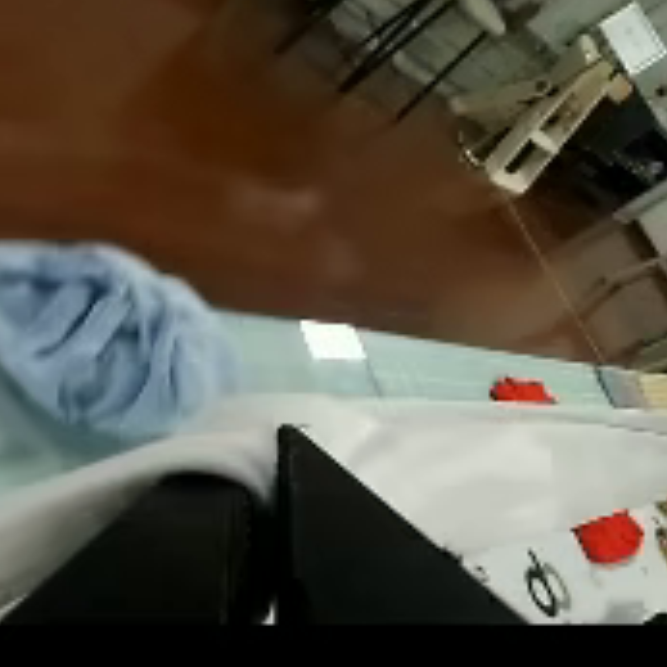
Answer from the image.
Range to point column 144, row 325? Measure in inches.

26.3 inches.

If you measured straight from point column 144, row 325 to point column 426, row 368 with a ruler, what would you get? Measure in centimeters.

61.2 centimeters.

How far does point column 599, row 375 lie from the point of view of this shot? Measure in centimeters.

175.4 centimeters.

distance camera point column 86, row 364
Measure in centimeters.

64.5 centimeters.

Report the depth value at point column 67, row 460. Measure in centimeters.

67.5 centimeters.

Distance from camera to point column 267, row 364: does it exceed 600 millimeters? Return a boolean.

True

